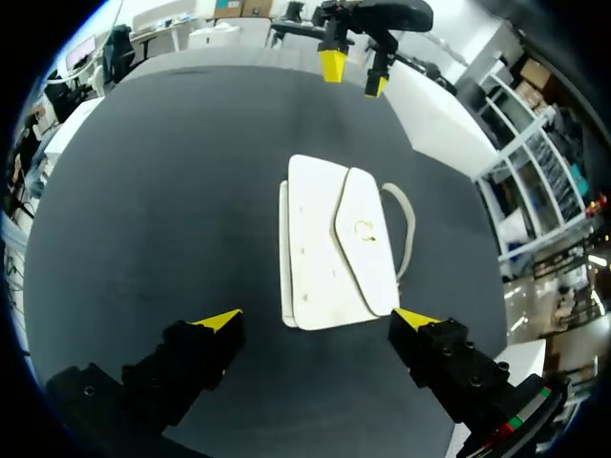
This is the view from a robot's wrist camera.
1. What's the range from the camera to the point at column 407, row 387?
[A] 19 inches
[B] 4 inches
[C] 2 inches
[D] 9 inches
[D] 9 inches
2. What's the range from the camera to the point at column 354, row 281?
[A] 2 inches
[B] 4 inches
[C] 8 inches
[C] 8 inches
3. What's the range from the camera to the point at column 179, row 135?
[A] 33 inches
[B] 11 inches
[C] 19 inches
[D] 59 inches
[B] 11 inches
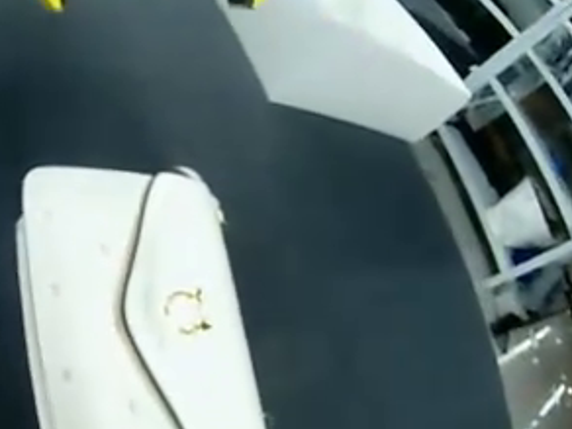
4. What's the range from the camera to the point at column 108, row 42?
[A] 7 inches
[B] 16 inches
[B] 16 inches
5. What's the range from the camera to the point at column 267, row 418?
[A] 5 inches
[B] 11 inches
[B] 11 inches
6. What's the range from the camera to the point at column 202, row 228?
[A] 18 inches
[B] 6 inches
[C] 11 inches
[C] 11 inches
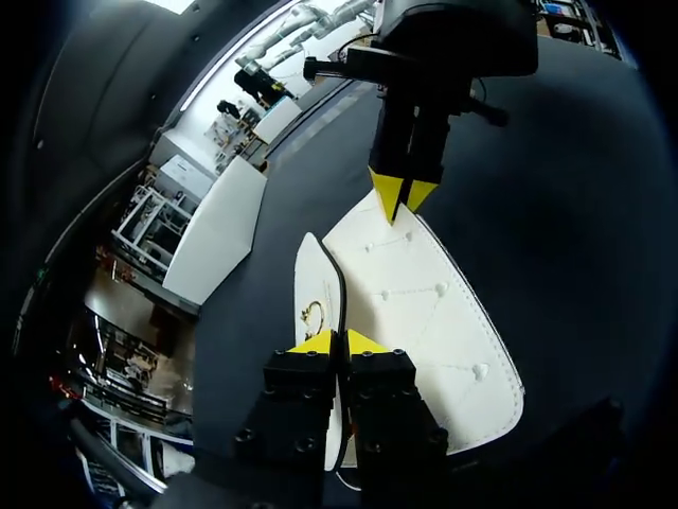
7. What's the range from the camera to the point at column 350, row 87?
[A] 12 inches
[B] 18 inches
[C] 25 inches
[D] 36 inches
[D] 36 inches
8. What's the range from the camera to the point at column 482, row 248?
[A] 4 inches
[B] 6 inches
[B] 6 inches
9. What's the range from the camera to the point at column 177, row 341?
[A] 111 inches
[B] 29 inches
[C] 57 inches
[A] 111 inches
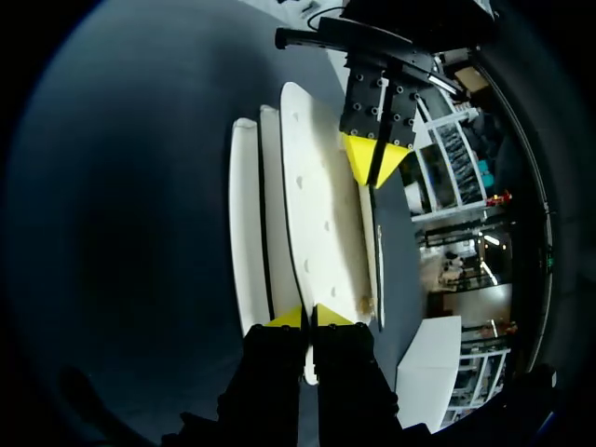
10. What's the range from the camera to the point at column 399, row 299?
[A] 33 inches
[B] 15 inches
[B] 15 inches
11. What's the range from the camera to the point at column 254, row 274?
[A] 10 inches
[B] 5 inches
[B] 5 inches
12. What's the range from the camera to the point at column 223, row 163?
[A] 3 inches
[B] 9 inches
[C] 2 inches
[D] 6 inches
[D] 6 inches
